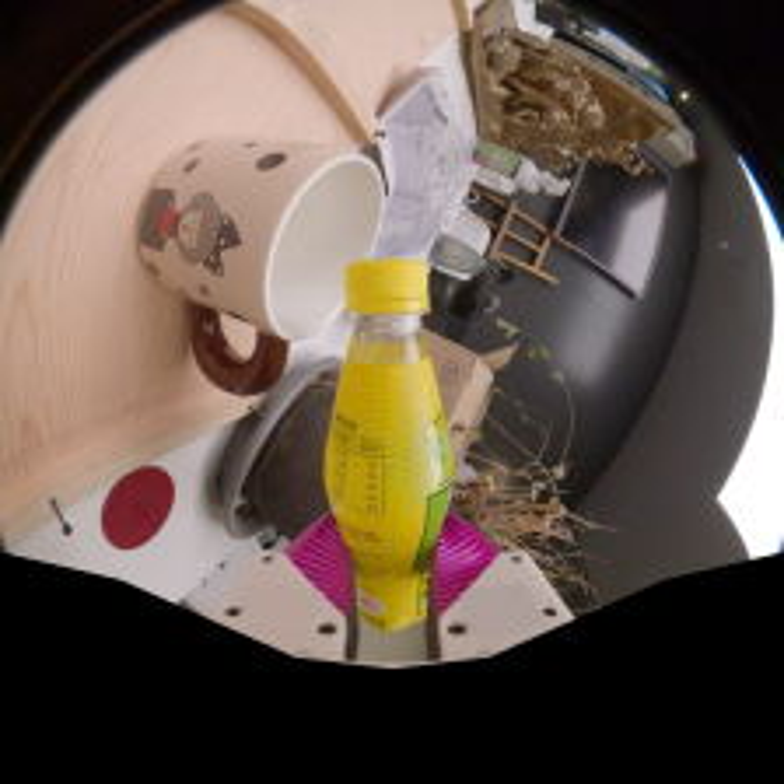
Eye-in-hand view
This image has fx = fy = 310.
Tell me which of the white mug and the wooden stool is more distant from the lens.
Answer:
wooden stool
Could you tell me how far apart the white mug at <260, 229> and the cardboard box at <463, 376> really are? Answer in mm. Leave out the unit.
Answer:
579
